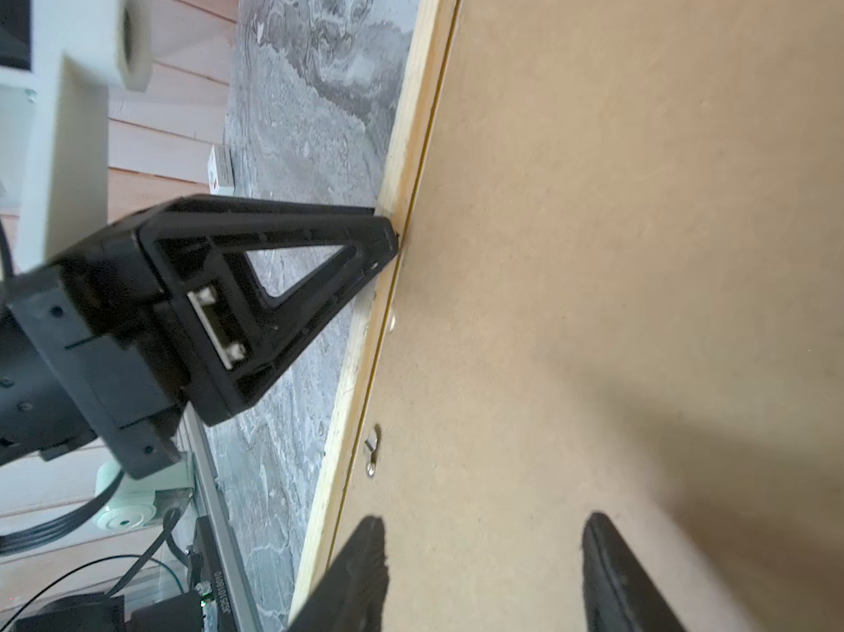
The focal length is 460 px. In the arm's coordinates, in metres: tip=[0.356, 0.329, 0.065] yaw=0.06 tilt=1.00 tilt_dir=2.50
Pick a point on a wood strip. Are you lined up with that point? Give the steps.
Wood strip: at (370, 313)
Spot straight below the gripper: (588, 496)
Offset right in the picture ≈ -0.104 m
Offset up in the picture ≈ 0.047 m
Picture right, in the arm's axes = (cos(yaw), sin(yaw)) = (cos(0.06), sin(0.06)) = (0.998, 0.060)
Picture up, in the arm's axes = (-sin(yaw), cos(yaw)) = (-0.060, 0.998)
Move = offset right * picture right + offset up * picture up = -0.104 * (0.998, 0.060) + 0.047 * (-0.060, 0.998) = (-0.107, 0.041) m
Goal = tip + move = (0.356, 0.329) + (-0.107, 0.041) = (0.249, 0.370) m
Length of the move = sqrt((-0.107)^2 + 0.041^2) = 0.115 m
Lined up (within 0.02 m)? 0.115 >= 0.02, so no
